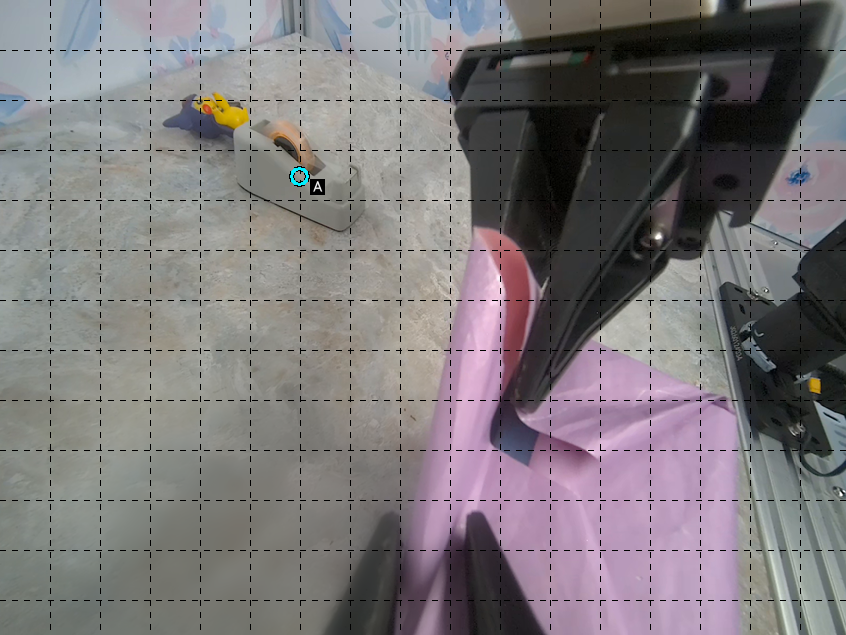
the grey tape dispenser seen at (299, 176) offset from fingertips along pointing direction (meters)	0.286
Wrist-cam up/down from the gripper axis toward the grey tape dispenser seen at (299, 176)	up
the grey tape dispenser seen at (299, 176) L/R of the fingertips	left
